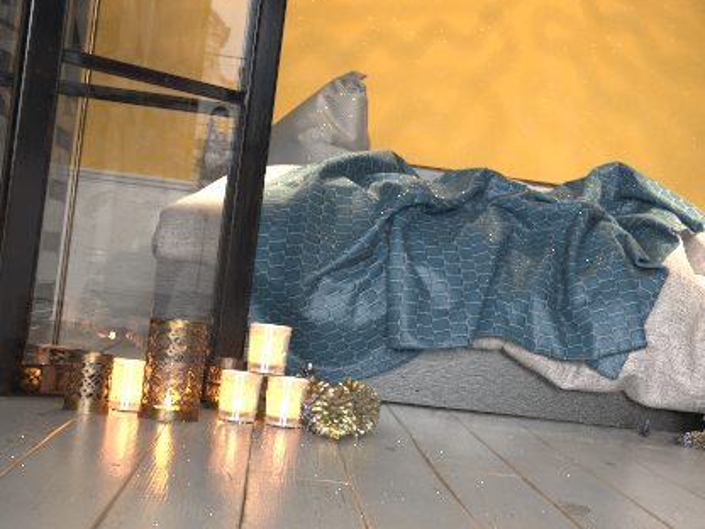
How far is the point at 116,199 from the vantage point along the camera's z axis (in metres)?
3.03

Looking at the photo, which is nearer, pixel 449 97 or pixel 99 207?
pixel 99 207

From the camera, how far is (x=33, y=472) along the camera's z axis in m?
2.07

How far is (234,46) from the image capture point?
10.6 feet

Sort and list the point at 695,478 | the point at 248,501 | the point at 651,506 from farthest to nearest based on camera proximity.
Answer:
the point at 695,478, the point at 651,506, the point at 248,501

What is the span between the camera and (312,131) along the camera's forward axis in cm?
502

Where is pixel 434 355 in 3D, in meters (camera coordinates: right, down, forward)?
(0.21, 0.23, 3.84)

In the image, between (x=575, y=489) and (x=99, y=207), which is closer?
(x=575, y=489)

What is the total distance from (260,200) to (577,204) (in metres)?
1.00

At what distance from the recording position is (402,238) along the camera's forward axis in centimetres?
373

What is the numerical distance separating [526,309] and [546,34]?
255cm

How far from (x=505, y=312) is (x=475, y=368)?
21 cm

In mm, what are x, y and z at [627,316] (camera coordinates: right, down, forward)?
(687, 129, 3693)

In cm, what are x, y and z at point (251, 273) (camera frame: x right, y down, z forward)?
(-22, 2, 331)

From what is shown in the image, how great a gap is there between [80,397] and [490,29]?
3492 millimetres

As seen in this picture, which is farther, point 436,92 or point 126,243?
point 436,92

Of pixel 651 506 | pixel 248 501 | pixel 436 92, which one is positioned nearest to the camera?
pixel 248 501

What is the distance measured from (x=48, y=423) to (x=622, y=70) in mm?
3921

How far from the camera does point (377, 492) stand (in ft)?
7.28

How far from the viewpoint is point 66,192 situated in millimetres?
2942

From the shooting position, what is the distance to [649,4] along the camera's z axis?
6.05 m

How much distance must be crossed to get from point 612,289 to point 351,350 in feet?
2.20

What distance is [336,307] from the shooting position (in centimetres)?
370
